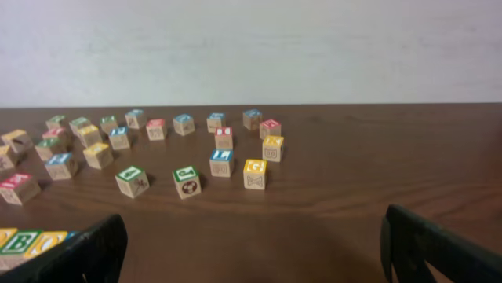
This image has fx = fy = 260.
### What does the wooden cube @ (187, 181) measure across?
a: 0.031 meters
b: 0.183 meters
c: 0.056 meters
d: 0.101 meters
a

### Where along the depth axis is the wooden cube @ (187, 181), counting from the camera?
a: 0.725 meters
b: 0.497 meters
c: 0.341 meters
d: 1.057 meters
c

### What is the depth value of the yellow block @ (49, 239)?
a: 0.167 meters
b: 0.418 meters
c: 0.264 meters
c

